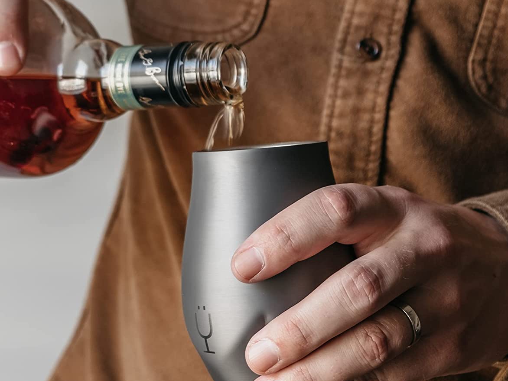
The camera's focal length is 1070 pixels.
[INFO] line length the bottle neck at (176,75) to the brushed metal tumbler at (225,229) (metres): 0.078
[INFO] nearer the camera, the brushed metal tumbler or pixel (295,105): brushed metal tumbler
[INFO] direct distance the silver ring at (411,318)–pixel (295,105) (metres): 0.193
[INFO] z offset pixel (155,184) from the silver ring at (411,318) (metres): 0.202
[INFO] the bottle neck distance to camera (metres): 0.497
[INFO] camera-to-pixel (501,216) distance (metres): 0.559
